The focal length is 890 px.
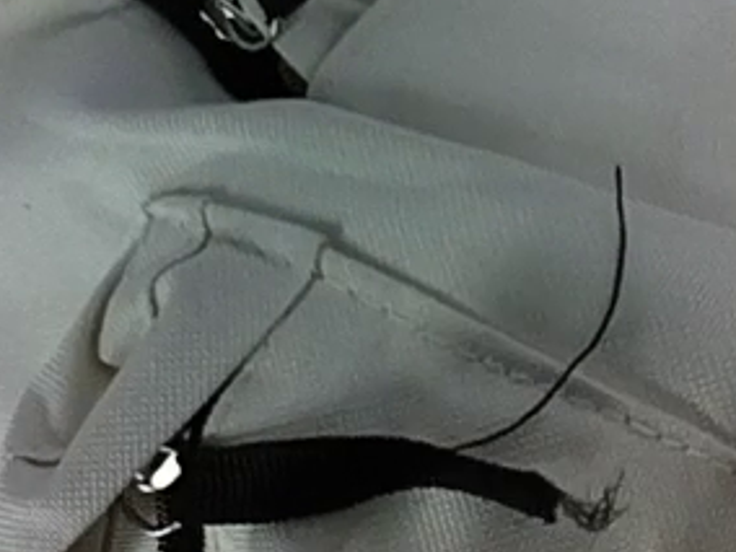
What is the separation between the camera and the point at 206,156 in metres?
0.139

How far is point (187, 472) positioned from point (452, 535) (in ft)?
0.124

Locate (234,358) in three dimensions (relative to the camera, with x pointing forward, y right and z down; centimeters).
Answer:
(12.7, -1.9, 1.2)

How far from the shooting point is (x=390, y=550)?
0.120 metres

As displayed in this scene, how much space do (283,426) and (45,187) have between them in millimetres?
64

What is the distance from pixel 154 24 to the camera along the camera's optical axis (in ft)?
0.531

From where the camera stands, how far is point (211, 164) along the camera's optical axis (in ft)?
0.455

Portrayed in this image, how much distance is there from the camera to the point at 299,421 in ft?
0.411

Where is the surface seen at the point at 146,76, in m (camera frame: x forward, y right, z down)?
(0.155, -0.040, -0.035)

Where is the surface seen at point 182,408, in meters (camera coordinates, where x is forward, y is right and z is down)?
(0.124, -0.026, 0.019)

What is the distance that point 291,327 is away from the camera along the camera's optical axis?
0.129 metres

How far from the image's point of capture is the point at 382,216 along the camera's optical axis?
13.1 cm

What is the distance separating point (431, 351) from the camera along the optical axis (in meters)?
0.125

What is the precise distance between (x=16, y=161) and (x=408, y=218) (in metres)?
0.075

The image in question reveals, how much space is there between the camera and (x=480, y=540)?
118 mm

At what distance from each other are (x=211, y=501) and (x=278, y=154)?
5.3 cm
